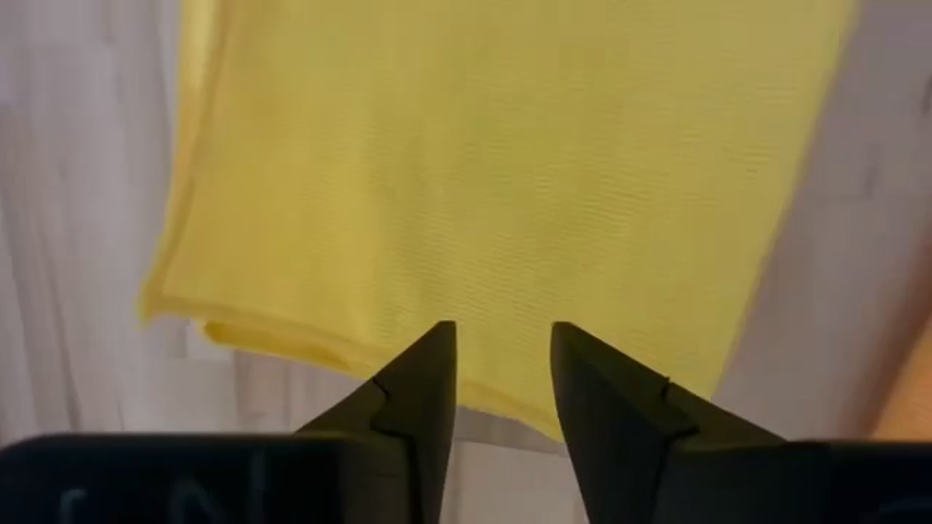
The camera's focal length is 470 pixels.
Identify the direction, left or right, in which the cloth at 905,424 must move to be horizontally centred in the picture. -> left
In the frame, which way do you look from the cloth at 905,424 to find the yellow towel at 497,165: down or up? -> up
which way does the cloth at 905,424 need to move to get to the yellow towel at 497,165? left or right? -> left
